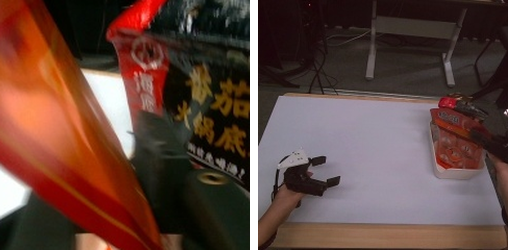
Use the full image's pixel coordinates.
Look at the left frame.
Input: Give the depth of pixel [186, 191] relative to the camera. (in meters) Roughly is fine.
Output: 0.08 meters
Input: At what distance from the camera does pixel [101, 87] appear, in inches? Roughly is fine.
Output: 19 inches
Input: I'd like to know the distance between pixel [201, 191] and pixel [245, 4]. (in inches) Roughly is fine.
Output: 5 inches
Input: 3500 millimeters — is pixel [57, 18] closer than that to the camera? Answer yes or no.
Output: yes
